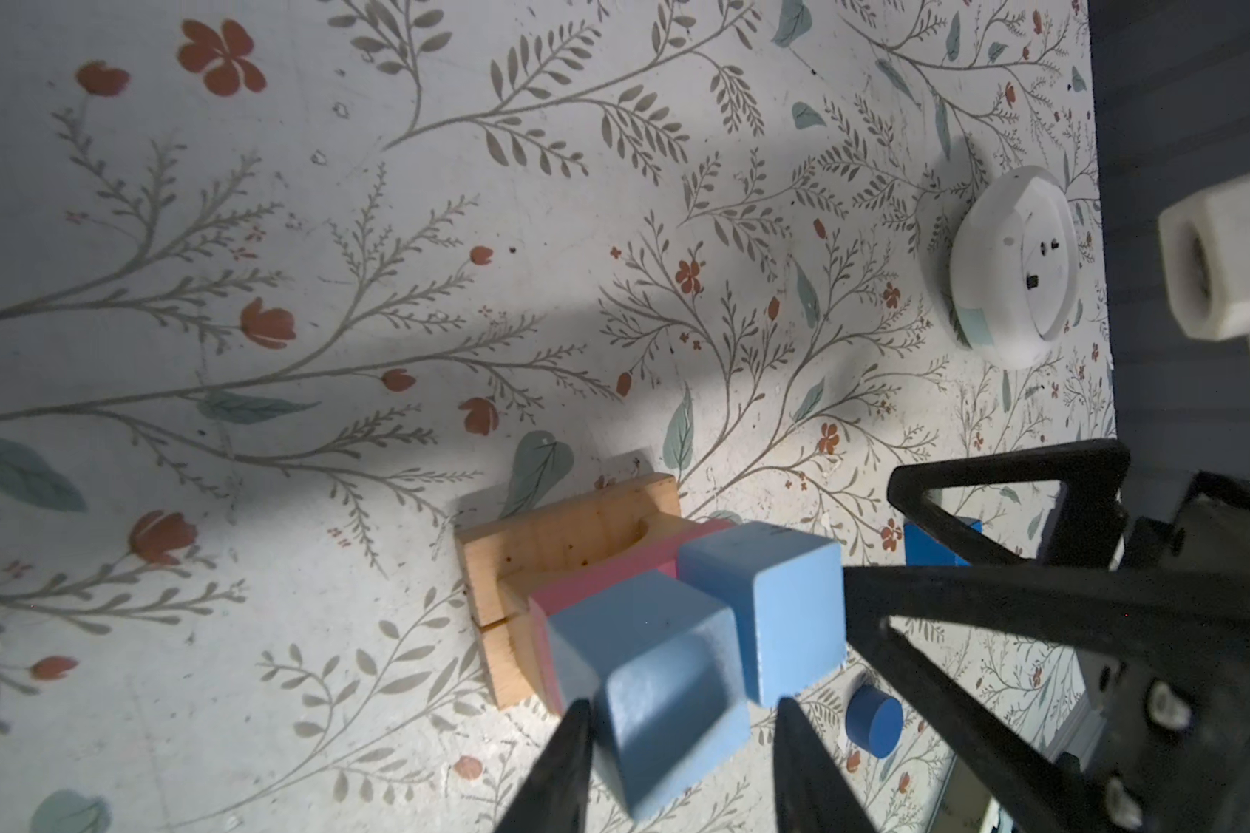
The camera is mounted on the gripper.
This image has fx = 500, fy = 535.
(1) How far from the camera would you say the light-blue cube at (644, 644) is (cm)? Just the number.
Solution: 9.3
(2) Verify: width of the light-blue cube at (644, 644) > 1 cm?
Solution: yes
